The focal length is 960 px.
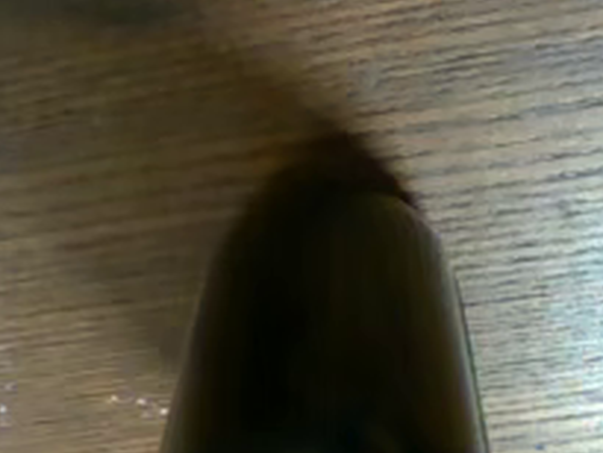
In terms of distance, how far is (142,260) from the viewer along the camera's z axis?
13.3 cm

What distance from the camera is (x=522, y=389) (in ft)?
0.47

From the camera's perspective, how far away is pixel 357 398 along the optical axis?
8.8 centimetres

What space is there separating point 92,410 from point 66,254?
1.08 inches

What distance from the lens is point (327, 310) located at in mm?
101

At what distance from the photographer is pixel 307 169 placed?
0.416 feet

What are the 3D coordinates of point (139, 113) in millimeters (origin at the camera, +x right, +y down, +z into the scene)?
(-21, -15, 123)

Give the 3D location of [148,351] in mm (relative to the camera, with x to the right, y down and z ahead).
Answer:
(-23, 19, 140)

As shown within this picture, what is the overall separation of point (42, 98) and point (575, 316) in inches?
3.13

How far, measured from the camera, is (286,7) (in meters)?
0.12

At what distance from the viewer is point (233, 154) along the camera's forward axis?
126 mm

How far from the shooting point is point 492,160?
0.415 ft

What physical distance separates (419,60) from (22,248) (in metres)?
0.06

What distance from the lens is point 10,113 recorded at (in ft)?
0.40

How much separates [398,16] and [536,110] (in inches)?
0.86

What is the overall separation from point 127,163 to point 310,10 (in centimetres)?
3.1

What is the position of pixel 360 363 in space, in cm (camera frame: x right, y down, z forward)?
(0.6, 1.3, 9.3)

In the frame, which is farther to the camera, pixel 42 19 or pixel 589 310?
pixel 589 310

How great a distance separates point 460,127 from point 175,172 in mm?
38
